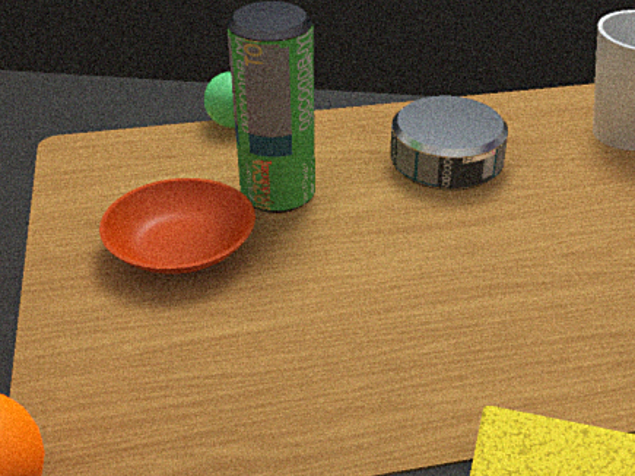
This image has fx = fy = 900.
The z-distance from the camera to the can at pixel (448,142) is 0.63 metres.
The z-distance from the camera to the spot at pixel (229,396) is 0.49 metres.
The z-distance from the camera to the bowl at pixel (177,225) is 0.60 metres.
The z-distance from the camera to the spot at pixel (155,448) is 0.46 metres.
